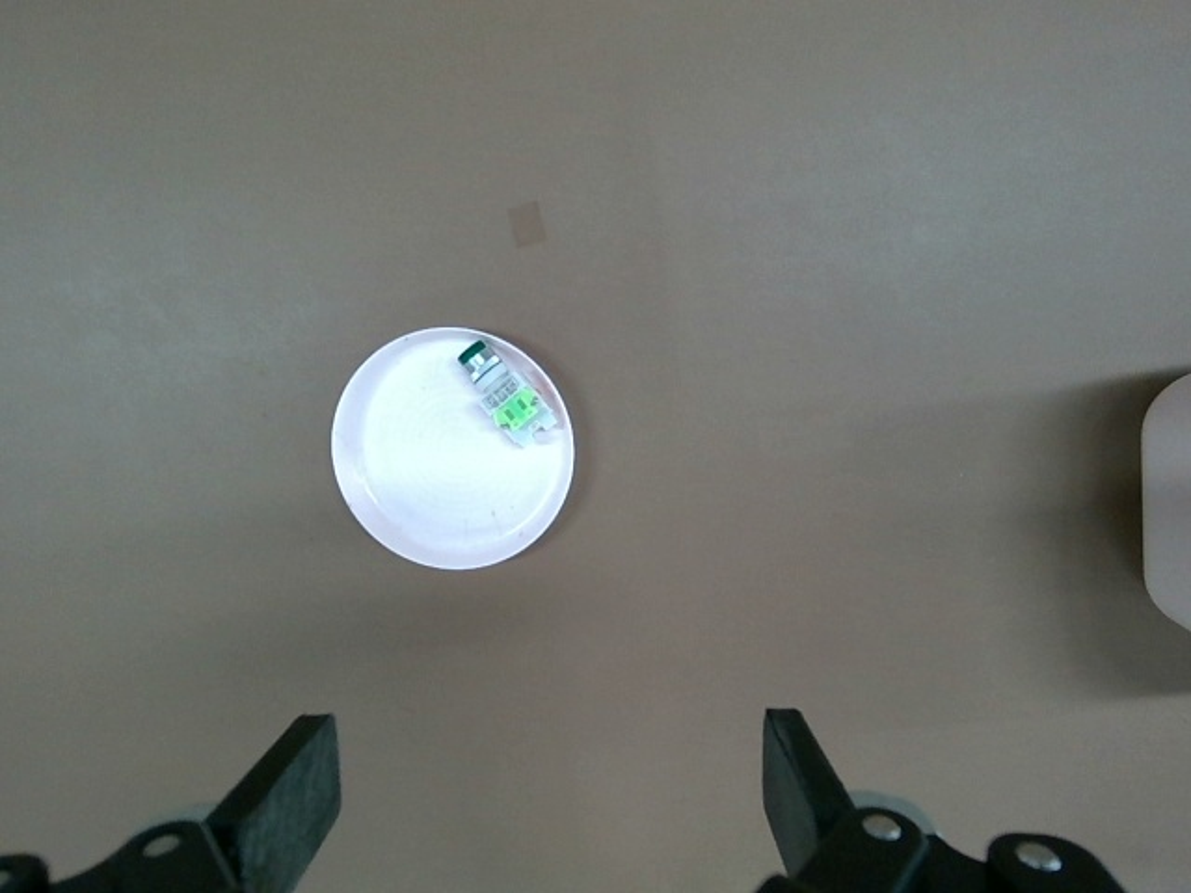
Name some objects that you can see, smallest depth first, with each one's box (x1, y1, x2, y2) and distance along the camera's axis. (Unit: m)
- small clear plastic bottle: [458, 340, 556, 446]; 0.525 m
- white round plate: [331, 327, 575, 569]; 0.562 m

